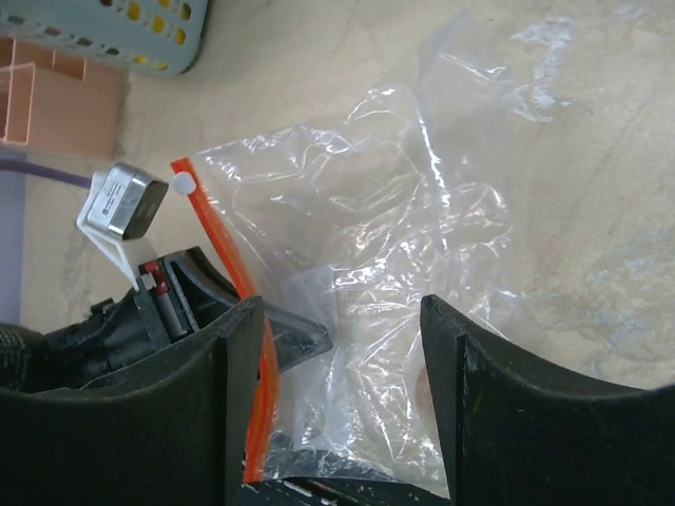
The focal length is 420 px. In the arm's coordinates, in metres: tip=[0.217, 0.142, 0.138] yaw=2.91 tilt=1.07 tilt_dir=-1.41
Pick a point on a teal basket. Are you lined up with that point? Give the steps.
Teal basket: at (137, 36)
Where the gripper would land if it went straight down: (465, 293)
Error right in the image ≈ -0.251 m
Error up in the image ≈ 0.219 m
Image right, in the arm's axes = (cos(yaw), sin(yaw)) = (cos(2.91), sin(2.91)) = (-0.973, 0.230)
Image up, in the arm's axes = (-sin(yaw), cos(yaw)) = (-0.230, -0.973)
Move = error right * image right + error up * image up = -0.251 * (-0.973, 0.230) + 0.219 * (-0.230, -0.973) = (0.194, -0.271) m
Goal = tip + move = (0.217, 0.142) + (0.194, -0.271) = (0.411, -0.129) m
Length of the move = sqrt(0.194^2 + (-0.271)^2) = 0.333 m
Lined up (within 0.02 m)? 0.333 >= 0.02, so no
